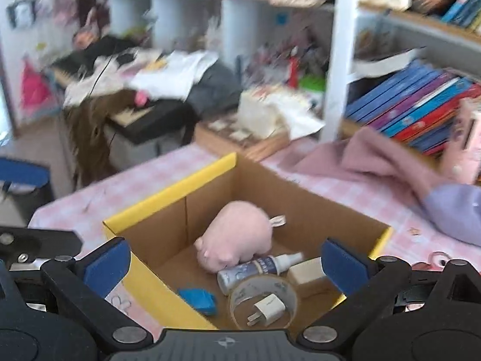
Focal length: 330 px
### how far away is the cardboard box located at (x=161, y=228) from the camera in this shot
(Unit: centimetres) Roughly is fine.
39 centimetres or so.

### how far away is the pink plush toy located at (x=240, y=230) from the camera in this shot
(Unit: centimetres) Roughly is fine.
40 centimetres or so.

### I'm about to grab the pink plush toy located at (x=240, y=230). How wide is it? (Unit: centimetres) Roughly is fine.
Maybe 7 centimetres.

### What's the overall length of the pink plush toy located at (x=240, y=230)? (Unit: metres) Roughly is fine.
Around 0.10 metres long.

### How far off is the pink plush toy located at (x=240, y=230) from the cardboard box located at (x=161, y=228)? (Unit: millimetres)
roughly 98 millimetres

